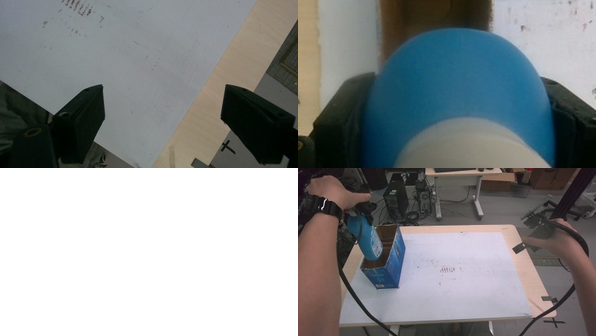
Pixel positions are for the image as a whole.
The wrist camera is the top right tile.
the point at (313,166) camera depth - 6.1 centimeters.
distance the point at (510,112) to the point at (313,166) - 5.1 centimeters.
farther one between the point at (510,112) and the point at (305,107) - The point at (305,107).
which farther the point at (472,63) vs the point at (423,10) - The point at (423,10).
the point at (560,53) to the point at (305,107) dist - 40.7 centimeters.
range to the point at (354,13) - 40.7 centimeters.
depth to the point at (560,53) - 42.8 centimeters.
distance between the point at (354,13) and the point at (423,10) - 10.6 centimeters.
